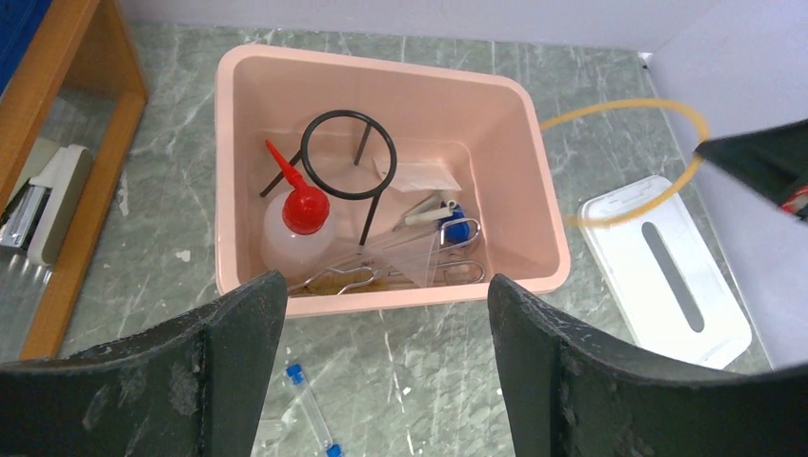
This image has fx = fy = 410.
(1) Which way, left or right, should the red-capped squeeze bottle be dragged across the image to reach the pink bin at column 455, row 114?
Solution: right
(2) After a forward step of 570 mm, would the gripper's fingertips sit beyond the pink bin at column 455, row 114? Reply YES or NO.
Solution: YES
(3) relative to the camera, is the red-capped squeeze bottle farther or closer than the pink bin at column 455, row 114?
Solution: closer
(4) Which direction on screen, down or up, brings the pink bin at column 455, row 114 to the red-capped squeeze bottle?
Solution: down
